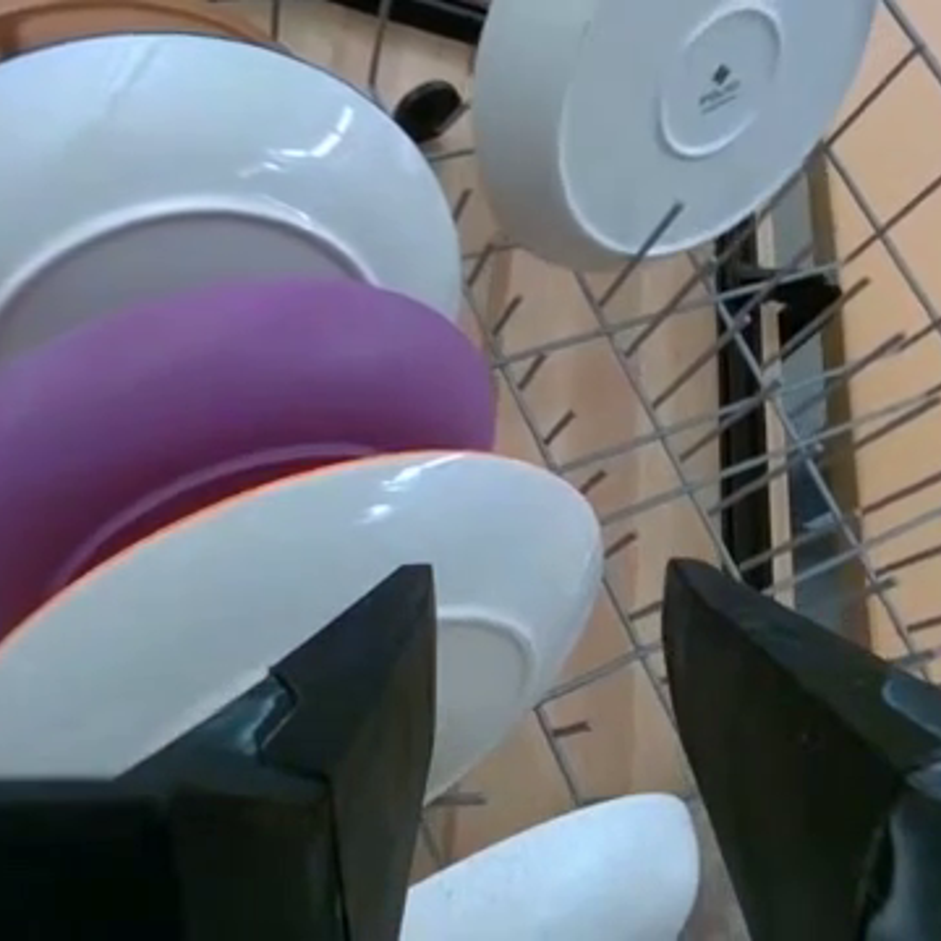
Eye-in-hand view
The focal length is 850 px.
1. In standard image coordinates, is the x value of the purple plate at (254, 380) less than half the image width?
yes
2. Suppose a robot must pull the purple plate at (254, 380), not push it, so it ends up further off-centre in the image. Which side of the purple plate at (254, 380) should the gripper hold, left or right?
left
